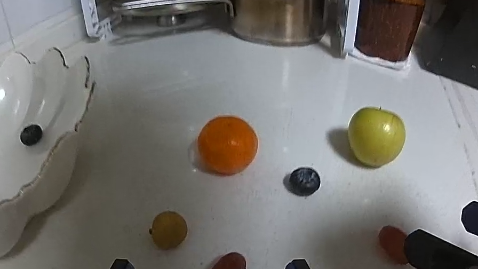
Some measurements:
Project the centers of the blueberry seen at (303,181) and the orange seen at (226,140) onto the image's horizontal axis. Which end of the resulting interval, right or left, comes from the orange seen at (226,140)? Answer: Left.
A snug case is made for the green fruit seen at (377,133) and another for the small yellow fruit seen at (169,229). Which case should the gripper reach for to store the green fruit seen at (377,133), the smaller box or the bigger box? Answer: The bigger box.
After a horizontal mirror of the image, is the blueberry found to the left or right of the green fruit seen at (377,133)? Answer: Right.
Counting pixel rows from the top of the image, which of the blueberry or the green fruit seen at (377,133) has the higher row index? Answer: The blueberry.
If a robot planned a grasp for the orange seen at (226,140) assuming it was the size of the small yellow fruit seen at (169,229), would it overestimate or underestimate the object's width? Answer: Underestimate.
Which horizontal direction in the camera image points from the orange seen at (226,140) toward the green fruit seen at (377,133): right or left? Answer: Right.
